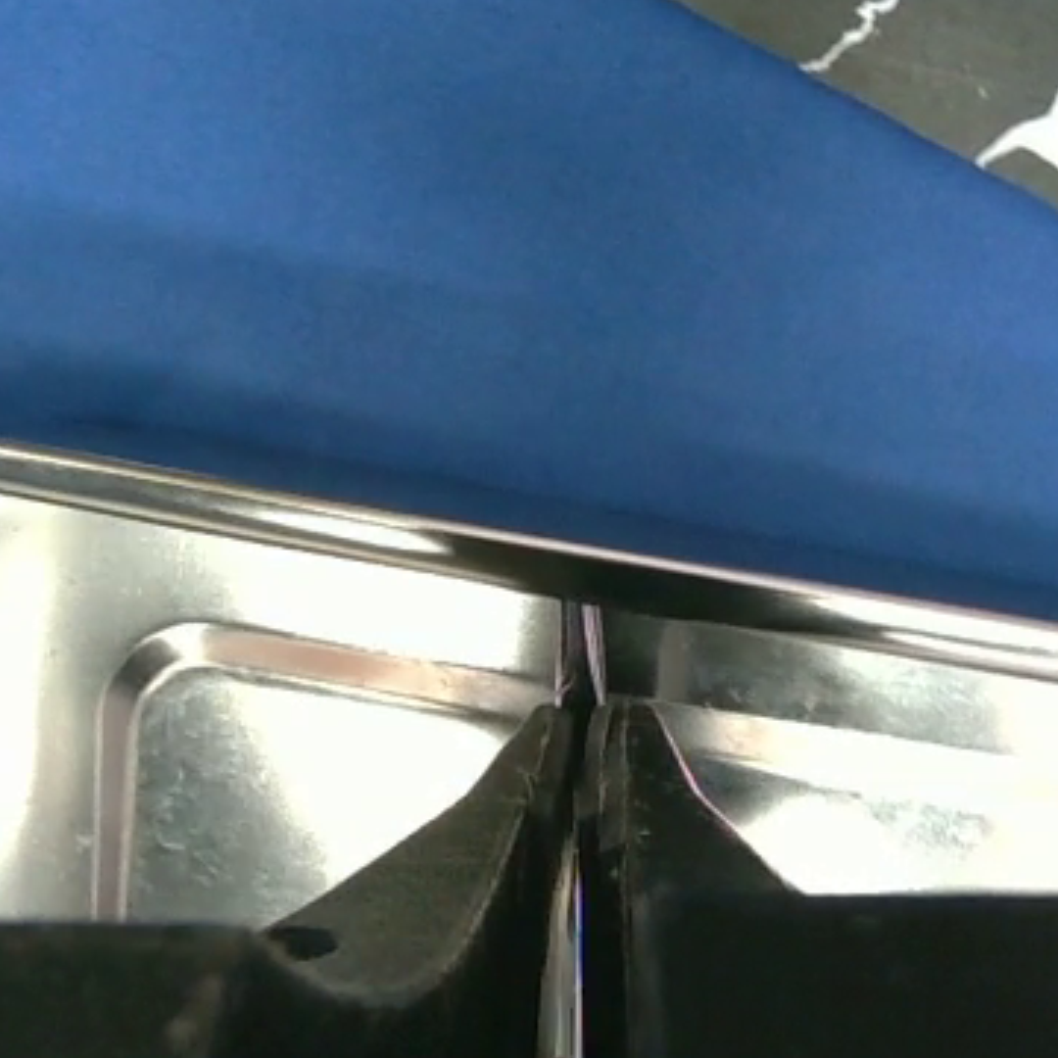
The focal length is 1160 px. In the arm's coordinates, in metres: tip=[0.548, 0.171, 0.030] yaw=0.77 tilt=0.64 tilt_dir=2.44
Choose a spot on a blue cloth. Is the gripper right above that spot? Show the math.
Blue cloth: pixel (312, 186)
Where the gripper would land: (585, 714)
Error right in the picture ≈ -0.031 m
Error up in the picture ≈ 0.065 m
Picture right, in the arm's axes = (cos(yaw), sin(yaw)) = (cos(0.77), sin(0.77)) = (0.718, 0.696)
Picture up, in the arm's axes = (-sin(yaw), cos(yaw)) = (-0.696, 0.718)
Move = error right × picture right + error up × picture up = -0.031 × (0.718, 0.696) + 0.065 × (-0.696, 0.718) = (-0.067, 0.025) m
Goal = tip + move = (0.548, 0.171) + (-0.067, 0.025) = (0.481, 0.196) m
Distance to move = √((-0.067)² + 0.025²) = 0.072 m
Lined up (within 0.02 m)? 0.072 ≥ 0.02, so no
